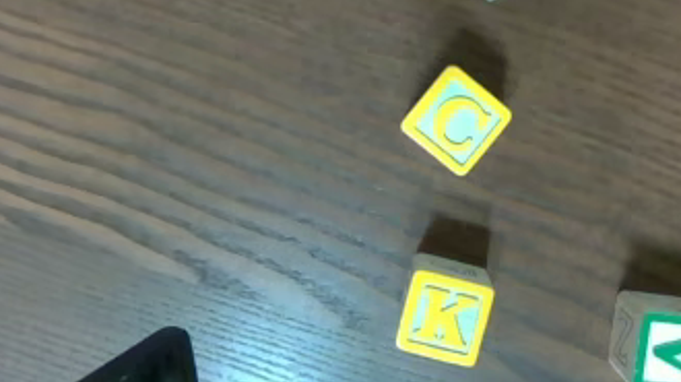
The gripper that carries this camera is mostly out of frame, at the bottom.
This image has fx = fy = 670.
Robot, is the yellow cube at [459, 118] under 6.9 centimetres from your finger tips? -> No
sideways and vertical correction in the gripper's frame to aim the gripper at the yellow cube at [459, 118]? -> 0.8 centimetres right, 3.0 centimetres down
